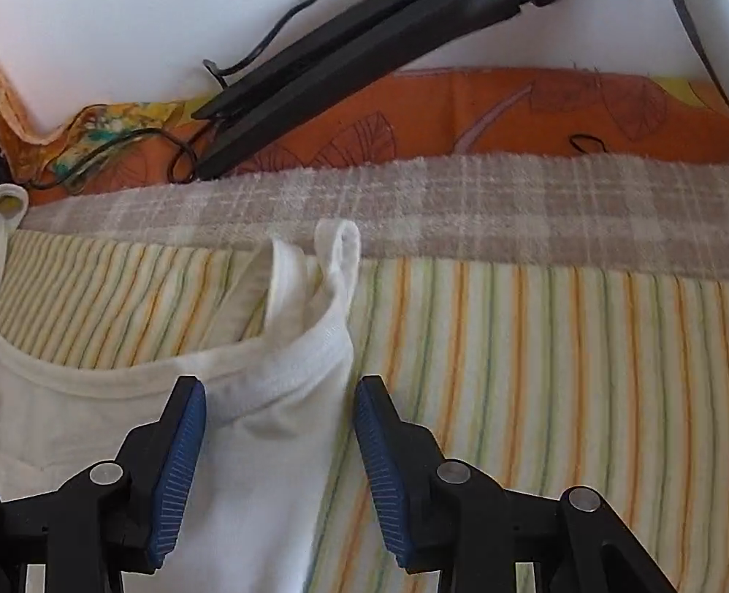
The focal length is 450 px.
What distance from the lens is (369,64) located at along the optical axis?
6.24 inches

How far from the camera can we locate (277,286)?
13.1cm

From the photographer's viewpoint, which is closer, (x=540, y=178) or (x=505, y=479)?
(x=505, y=479)

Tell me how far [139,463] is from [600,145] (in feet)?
0.647

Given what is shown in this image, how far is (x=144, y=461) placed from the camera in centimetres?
7.8

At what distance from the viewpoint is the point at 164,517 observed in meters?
0.069

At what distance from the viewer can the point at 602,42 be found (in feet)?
0.595

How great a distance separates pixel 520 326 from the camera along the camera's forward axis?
130 mm

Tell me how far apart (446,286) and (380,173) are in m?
0.061

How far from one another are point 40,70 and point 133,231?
0.170 metres

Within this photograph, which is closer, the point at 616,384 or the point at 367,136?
the point at 616,384

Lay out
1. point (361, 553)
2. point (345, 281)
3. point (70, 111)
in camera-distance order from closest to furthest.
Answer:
point (361, 553) < point (345, 281) < point (70, 111)

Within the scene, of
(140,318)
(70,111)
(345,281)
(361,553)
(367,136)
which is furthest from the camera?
(70,111)

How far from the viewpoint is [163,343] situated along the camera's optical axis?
0.150m

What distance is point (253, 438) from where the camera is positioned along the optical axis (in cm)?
11.2

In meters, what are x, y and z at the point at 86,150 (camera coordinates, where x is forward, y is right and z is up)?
(0.236, -0.177, 0.094)

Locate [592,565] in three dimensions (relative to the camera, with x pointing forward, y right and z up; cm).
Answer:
(5.7, 3.9, -4.3)

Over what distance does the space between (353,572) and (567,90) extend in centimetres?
21.9

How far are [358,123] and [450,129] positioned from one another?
0.044 m

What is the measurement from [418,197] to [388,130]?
0.154ft

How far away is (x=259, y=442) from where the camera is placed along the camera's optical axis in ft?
0.367

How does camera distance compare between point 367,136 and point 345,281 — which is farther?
point 367,136

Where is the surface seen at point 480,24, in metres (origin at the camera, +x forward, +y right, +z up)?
(0.142, 0.048, 0.100)
